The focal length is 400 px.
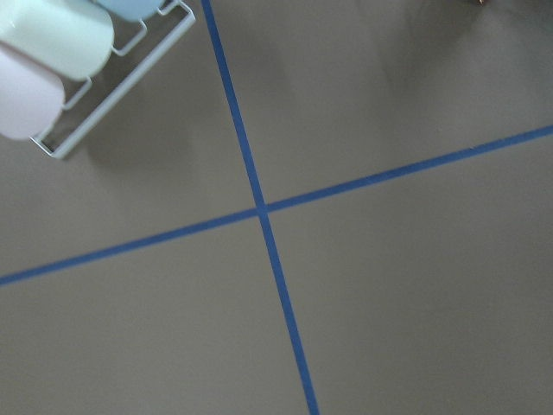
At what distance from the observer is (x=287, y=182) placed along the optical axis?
1.336 ft

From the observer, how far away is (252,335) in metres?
0.397

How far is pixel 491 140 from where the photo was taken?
420mm

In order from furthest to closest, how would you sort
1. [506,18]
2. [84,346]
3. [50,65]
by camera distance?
1. [506,18]
2. [84,346]
3. [50,65]

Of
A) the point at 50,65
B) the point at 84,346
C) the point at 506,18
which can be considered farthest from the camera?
the point at 506,18

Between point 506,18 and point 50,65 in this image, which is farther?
point 506,18

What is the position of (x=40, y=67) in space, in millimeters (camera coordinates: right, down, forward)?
(-188, -113, 318)

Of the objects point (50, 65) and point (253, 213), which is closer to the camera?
point (50, 65)

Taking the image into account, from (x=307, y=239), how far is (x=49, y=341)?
26.9 centimetres

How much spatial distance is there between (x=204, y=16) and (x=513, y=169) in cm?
35.7

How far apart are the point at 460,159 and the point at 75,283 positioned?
0.406m

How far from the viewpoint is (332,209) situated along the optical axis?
40.8 cm

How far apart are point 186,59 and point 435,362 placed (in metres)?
0.397

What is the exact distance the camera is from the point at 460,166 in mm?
416

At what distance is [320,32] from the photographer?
1.364ft

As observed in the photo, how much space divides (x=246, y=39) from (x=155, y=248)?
0.231 meters

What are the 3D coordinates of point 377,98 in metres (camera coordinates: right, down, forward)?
(0.104, -0.115, 0.416)

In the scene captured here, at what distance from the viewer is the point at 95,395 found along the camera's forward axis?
1.274 ft

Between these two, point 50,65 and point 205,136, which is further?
point 205,136

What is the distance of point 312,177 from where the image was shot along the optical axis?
40.9 centimetres

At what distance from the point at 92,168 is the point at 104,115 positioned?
0.054 metres

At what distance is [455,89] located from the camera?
0.420 meters

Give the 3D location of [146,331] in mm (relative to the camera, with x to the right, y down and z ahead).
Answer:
(-128, 119, 393)
